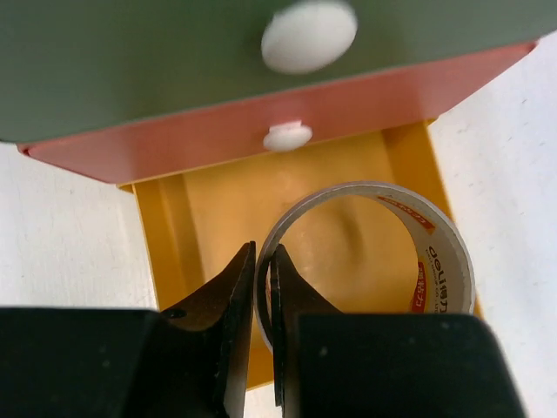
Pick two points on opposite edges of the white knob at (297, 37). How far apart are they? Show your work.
Real size ≈ 2.1 cm
Opposite edges: (262, 37), (354, 37)
Size in the image = 354 − 262 = 92 px
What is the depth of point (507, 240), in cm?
26.0
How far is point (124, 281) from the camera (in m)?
0.249
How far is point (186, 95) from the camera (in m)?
0.098
